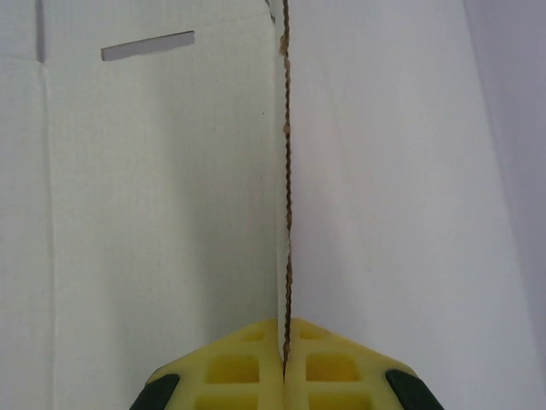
Say the depth of the spot at pixel (174, 296). Use inches.
Answer:
Approx. 6.2 in.
Say the depth of the spot at pixel (296, 357). Use inches.
Answer:
Approx. 2.7 in.
Say the depth of the spot at pixel (53, 343). Use inches.
Answer:
Approx. 5.3 in.
Say the depth of the spot at pixel (389, 260). Use inches.
Answer:
Approx. 10.3 in.
Say the depth of the spot at pixel (479, 72). Use inches.
Answer:
Approx. 15.4 in.
Say the depth of the spot at pixel (421, 265). Use inches.
Answer:
Approx. 11.2 in.
